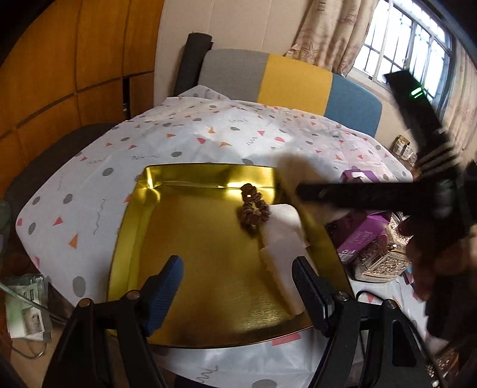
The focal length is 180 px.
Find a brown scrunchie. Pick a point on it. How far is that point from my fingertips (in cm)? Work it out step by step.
Where the fingertips would meet: pixel (236, 256), depth ~ 13.1 cm
Brown scrunchie: pixel (253, 206), depth ~ 29.3 cm
Forward = object depth - fingertip depth = 29.3 - 13.1 = 16.2 cm
Right of the fingertips ~ 2.7 cm
Down from the fingertips ~ -3.8 cm
Straight-line distance = sqrt(forward**2 + right**2 + down**2) = sqrt(16.2**2 + 2.7**2 + (-3.8)**2) = 16.9 cm
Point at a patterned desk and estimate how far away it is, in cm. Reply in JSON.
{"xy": [89, 191], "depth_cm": 29.7}
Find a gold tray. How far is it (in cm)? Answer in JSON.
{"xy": [134, 227], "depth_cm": 24.3}
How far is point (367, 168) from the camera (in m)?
0.550
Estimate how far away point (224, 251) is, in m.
0.257
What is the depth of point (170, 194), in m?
0.321
